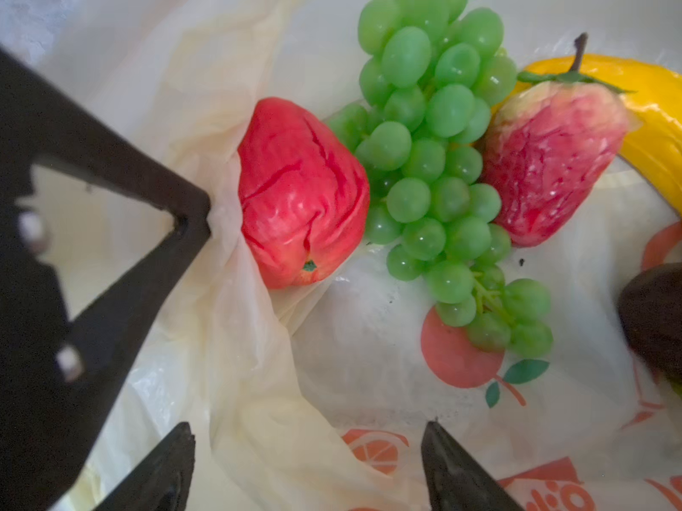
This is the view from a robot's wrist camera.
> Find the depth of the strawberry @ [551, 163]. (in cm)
Depth: 14.0 cm.
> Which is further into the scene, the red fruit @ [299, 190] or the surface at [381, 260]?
The farther one is the surface at [381, 260].
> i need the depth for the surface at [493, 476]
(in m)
It's about 0.143 m away.
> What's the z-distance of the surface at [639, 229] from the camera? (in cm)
It's about 18.3 cm away.
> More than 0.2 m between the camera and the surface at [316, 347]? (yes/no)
No
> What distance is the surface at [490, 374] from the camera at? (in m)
The camera is 0.153 m from the surface at [490, 374].
